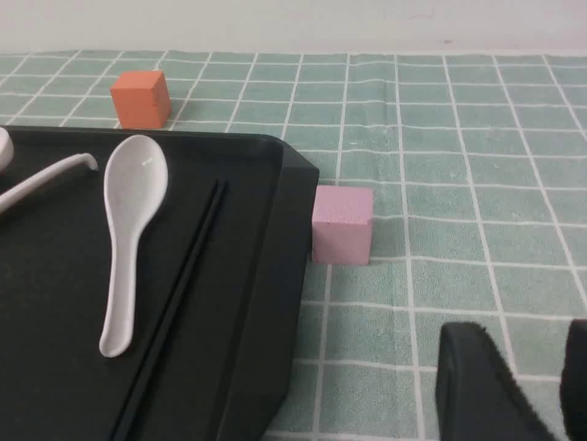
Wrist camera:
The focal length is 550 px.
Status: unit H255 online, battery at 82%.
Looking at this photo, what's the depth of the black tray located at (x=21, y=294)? 316 mm
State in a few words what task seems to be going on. Possibly sorting or picking up small objects.
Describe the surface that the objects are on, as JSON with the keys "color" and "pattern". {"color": "green", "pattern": "grid of pale lines"}
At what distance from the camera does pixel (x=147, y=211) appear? 361 mm
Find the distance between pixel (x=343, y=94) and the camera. 505 mm
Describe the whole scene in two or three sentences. A black tray holding white spoon-like utensils and a thin black stick sits on a green surface marked with a grid of pale lines. A pink block rests beside the tray and an orange block lies farther back. Dark gripper fingers are visible at the lower right.
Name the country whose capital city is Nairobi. Nairobi is the capital of Kenya.
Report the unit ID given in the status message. The unit ID is H255.
